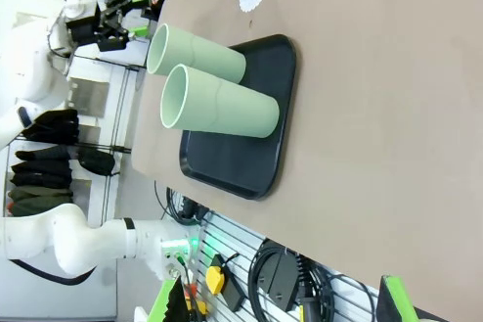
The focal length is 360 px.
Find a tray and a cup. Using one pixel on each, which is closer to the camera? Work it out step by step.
Tray: pixel (238, 165), depth ≈ 60.4 cm
Cup: pixel (198, 102), depth ≈ 43.1 cm
Compare the depths: 43.1 < 60.4
Closer: cup
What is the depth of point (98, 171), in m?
3.832
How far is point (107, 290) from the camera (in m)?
4.473
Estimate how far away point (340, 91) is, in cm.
43.8
